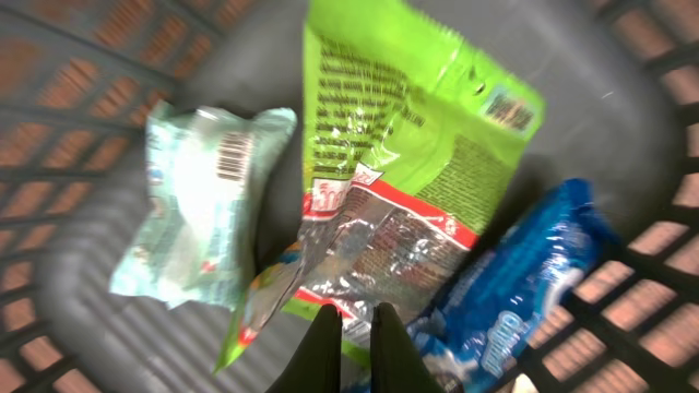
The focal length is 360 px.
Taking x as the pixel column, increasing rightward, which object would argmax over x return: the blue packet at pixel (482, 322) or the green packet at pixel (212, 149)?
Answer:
the blue packet
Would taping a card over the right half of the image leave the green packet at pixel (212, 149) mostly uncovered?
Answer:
yes
